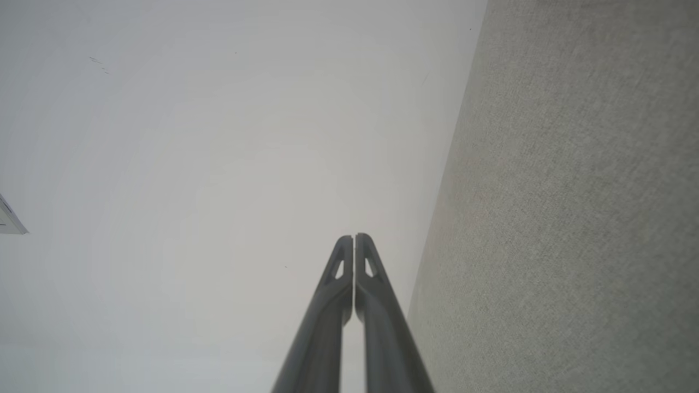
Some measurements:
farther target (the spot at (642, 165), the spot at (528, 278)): The spot at (528, 278)
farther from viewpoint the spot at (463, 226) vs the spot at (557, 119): The spot at (463, 226)
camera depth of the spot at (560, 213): 16.6 cm
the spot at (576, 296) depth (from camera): 15.2 cm
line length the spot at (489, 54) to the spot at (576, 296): 24.0 cm
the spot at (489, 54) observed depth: 27.4 cm
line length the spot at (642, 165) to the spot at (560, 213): 5.4 cm
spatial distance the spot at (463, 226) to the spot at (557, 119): 15.8 cm
